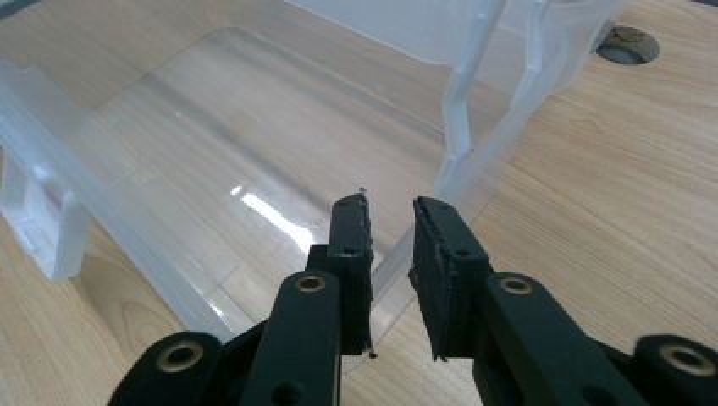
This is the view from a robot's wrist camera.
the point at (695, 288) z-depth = 192 millimetres
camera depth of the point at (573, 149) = 246 millimetres
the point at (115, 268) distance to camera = 229 millimetres
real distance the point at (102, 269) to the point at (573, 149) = 315 millimetres
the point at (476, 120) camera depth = 267 millimetres
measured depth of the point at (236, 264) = 223 millimetres
